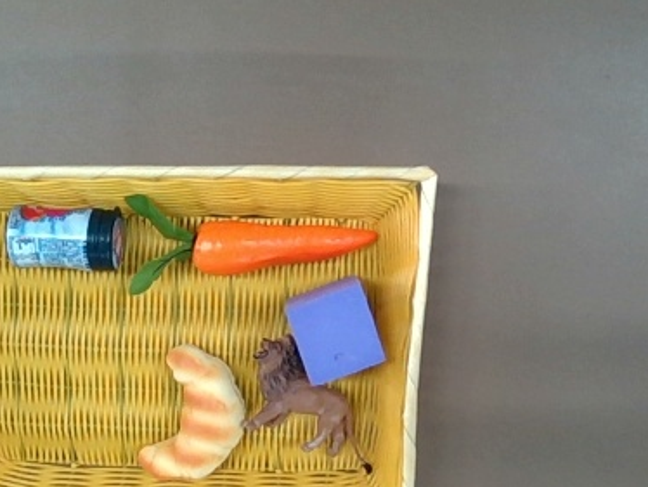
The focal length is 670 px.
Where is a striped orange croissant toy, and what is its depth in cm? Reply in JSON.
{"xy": [212, 422], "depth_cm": 53.3}
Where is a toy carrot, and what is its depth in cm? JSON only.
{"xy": [226, 248], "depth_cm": 51.3}
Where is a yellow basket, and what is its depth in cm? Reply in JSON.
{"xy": [38, 370], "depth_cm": 56.6}
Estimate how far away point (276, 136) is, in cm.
53.5
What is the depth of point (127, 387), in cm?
56.7
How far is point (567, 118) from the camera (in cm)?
53.0
